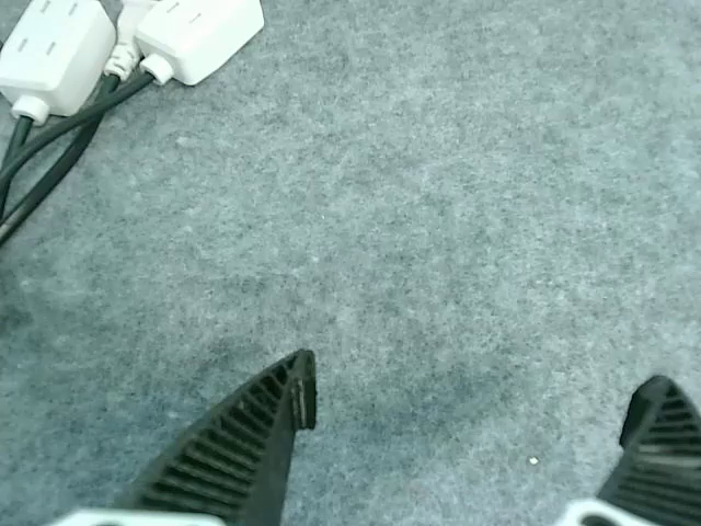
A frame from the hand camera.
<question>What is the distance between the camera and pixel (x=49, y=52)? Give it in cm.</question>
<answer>The camera is 18.5 centimeters from pixel (x=49, y=52).</answer>
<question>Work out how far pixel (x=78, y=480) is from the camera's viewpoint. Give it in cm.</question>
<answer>14.6 centimeters, roughly.</answer>
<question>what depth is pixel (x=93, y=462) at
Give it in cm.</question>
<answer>About 14.8 centimeters from the camera.</answer>
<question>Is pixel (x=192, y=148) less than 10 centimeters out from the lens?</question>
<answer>no</answer>
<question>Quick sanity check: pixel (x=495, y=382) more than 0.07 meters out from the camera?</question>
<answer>yes</answer>
